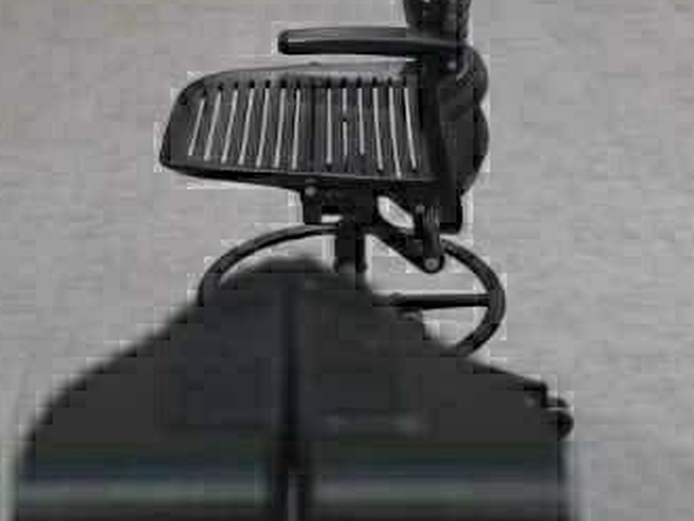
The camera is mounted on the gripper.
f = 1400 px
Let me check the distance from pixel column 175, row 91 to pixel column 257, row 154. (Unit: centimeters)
167.5 centimeters
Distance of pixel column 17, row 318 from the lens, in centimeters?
251.1 centimeters
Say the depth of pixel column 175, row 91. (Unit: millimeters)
3455 millimeters
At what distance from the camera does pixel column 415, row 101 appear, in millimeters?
1963 millimeters
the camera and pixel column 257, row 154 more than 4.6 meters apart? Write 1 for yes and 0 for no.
0
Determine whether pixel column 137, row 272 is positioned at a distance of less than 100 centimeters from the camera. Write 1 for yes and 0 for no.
0
